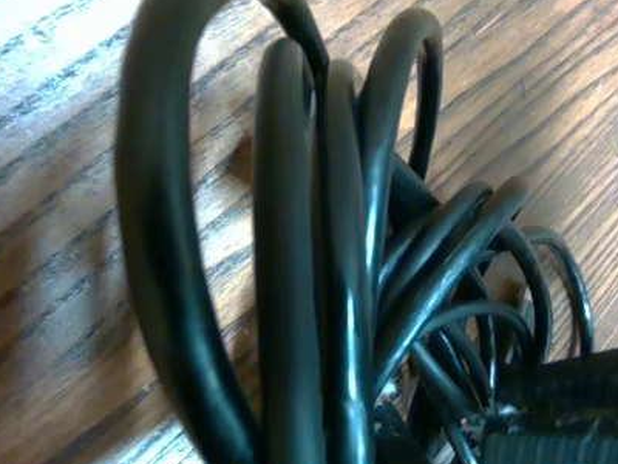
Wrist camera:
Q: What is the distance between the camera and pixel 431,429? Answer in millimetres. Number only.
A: 125
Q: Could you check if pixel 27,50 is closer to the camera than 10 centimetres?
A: yes
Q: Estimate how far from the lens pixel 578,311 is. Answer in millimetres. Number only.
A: 156
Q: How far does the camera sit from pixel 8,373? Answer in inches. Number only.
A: 3
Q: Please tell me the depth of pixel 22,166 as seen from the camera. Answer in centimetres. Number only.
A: 8
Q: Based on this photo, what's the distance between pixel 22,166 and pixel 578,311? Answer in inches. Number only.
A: 6
